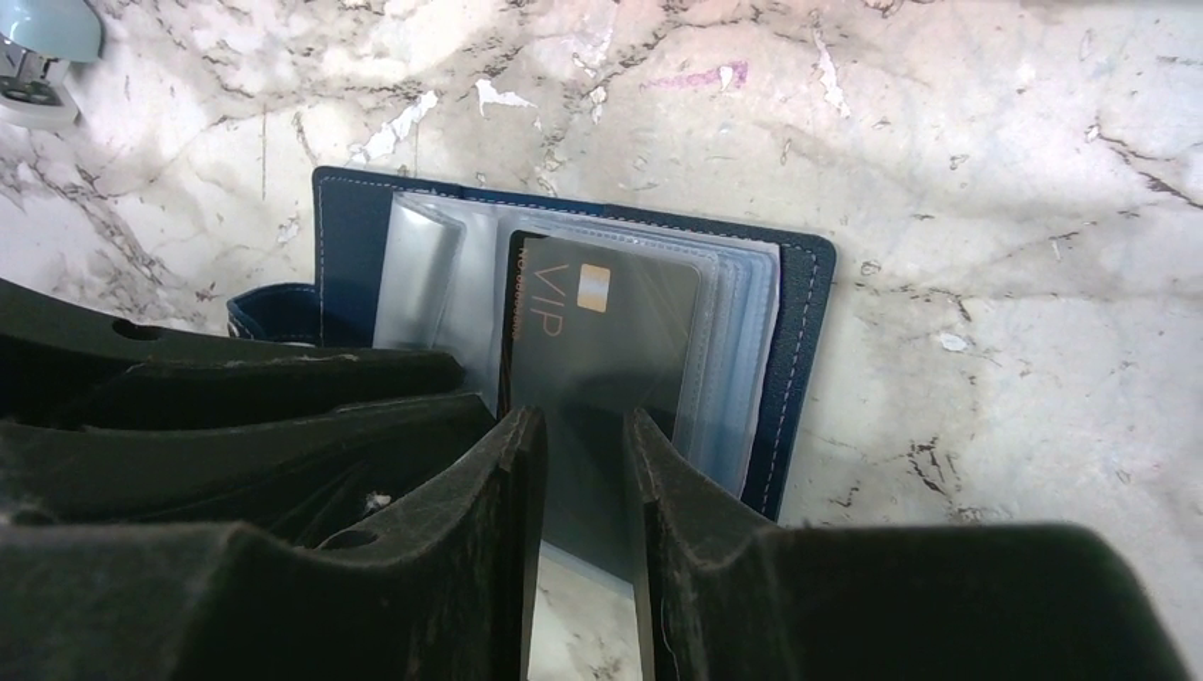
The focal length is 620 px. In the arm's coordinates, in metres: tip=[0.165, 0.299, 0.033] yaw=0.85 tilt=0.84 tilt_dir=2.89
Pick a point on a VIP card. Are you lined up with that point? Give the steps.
VIP card: at (610, 341)
Spot straight below the gripper: (616, 405)
Gap right in the picture ≈ -0.001 m
Gap up in the picture ≈ 0.018 m
Picture right, in the arm's axes = (cos(yaw), sin(yaw)) = (cos(0.85), sin(0.85)) = (0.660, 0.751)
Picture up, in the arm's axes = (-sin(yaw), cos(yaw)) = (-0.751, 0.660)
Move = gap right × picture right + gap up × picture up = -0.001 × (0.660, 0.751) + 0.018 × (-0.751, 0.660) = (-0.014, 0.011) m
Goal = tip + move = (0.165, 0.299) + (-0.014, 0.011) = (0.151, 0.310) m
Length of the move = √((-0.014)² + 0.011²) = 0.018 m
Lined up (within 0.02 m)? 0.018 < 0.02, so yes
